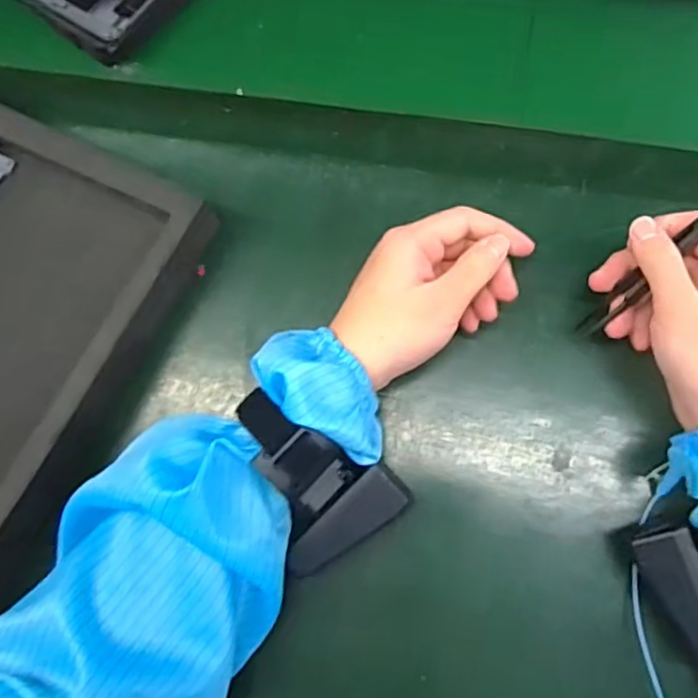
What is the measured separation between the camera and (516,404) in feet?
1.21

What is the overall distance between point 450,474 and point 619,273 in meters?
0.15

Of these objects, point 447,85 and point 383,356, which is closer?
point 383,356

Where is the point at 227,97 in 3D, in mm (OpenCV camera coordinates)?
(-87, -185, 438)

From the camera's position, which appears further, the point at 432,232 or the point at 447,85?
the point at 447,85

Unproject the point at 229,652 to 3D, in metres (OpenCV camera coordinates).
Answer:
(-0.054, 0.141, 0.321)

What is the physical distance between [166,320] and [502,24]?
0.35 meters

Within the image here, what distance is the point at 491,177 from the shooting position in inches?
15.58

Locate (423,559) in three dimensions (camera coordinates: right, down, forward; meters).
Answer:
(0.046, 0.119, 0.374)

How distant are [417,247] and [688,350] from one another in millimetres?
150

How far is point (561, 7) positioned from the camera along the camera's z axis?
2.540 ft

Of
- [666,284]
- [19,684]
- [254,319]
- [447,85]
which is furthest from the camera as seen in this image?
[447,85]

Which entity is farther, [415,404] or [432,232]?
[415,404]

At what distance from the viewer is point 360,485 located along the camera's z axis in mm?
339

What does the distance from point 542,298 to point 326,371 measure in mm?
156

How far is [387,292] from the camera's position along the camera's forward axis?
32.3 centimetres

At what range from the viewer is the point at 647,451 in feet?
1.17

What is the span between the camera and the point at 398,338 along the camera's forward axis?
0.32m

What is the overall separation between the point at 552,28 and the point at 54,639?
0.85 metres

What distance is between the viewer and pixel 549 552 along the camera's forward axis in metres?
0.37

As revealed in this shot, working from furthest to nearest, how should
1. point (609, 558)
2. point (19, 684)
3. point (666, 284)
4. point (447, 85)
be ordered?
point (447, 85)
point (609, 558)
point (666, 284)
point (19, 684)

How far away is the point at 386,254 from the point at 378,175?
99mm

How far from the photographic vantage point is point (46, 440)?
355 mm
